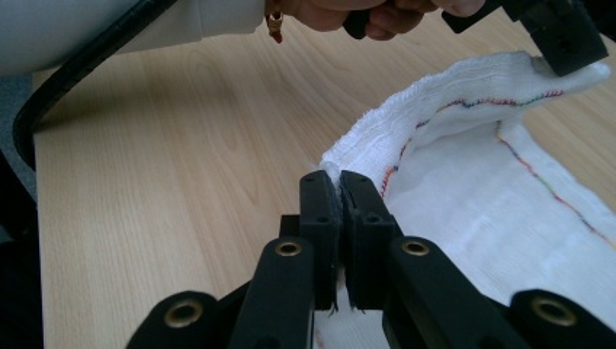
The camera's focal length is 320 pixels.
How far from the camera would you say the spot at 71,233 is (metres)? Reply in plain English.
Approximately 0.189 m.
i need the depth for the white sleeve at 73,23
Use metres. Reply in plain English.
Close to 0.188 m.
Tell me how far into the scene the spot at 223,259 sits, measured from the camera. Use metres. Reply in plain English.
The camera is 0.188 m from the spot at 223,259.
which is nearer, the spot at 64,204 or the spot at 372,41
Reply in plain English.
The spot at 64,204 is closer to the camera.
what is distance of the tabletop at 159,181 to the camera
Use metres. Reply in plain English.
Roughly 0.215 m from the viewpoint.
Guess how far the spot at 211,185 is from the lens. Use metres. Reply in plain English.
Roughly 0.217 m from the viewpoint.
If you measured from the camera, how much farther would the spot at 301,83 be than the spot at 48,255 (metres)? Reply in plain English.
By about 0.103 m.
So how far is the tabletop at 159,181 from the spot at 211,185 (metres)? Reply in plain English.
Best guess: 0.036 m.
